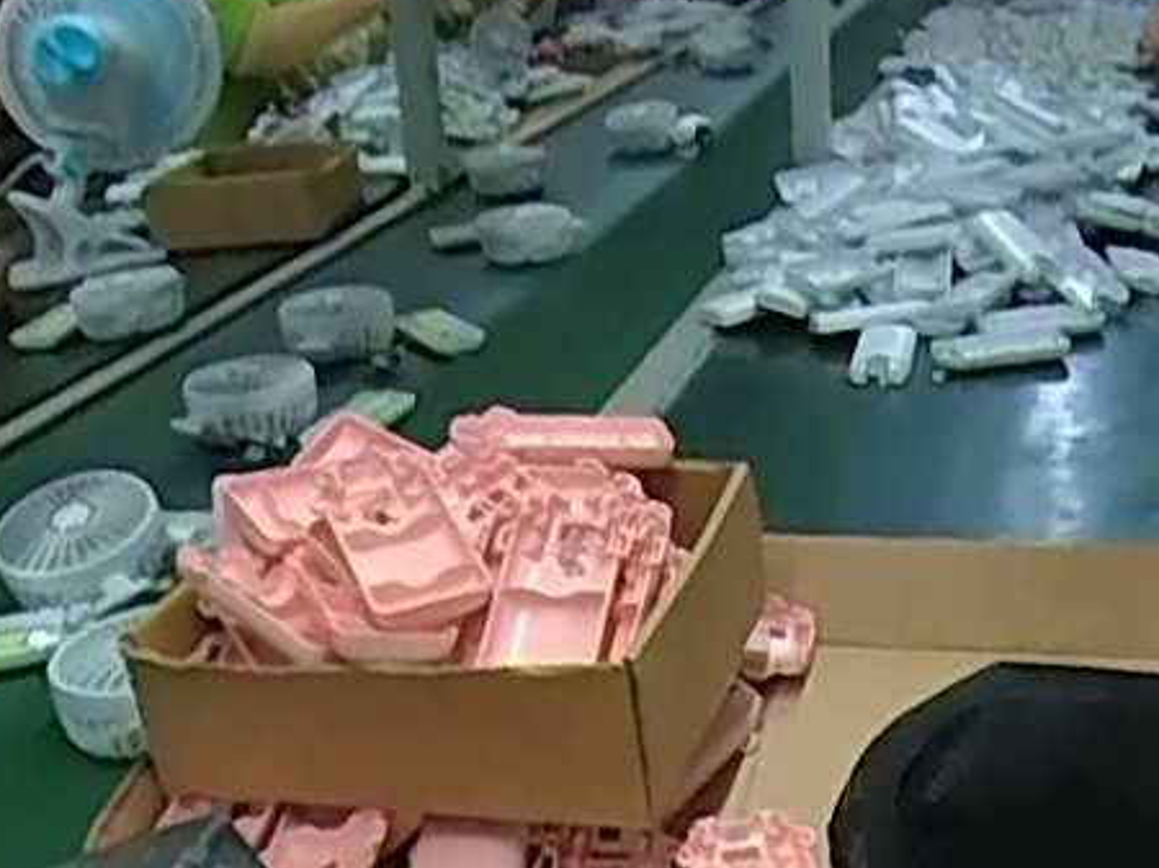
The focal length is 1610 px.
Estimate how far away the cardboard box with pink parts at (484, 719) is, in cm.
67.7
